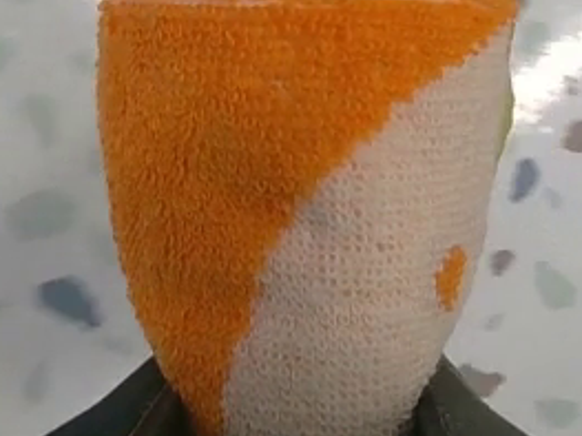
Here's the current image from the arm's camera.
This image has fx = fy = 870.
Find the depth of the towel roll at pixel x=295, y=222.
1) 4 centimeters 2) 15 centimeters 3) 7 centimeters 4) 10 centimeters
4) 10 centimeters
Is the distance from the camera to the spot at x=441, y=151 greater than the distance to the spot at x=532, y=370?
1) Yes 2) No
2) No
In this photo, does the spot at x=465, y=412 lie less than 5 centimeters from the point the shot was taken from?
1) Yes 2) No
2) No
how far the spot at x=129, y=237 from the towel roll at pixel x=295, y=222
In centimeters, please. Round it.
2 centimeters.
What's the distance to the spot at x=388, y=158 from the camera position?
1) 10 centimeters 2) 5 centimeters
1) 10 centimeters
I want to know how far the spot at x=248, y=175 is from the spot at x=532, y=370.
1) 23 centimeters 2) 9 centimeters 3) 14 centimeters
1) 23 centimeters
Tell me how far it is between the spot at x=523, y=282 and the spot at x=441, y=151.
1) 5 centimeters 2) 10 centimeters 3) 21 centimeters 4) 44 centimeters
3) 21 centimeters
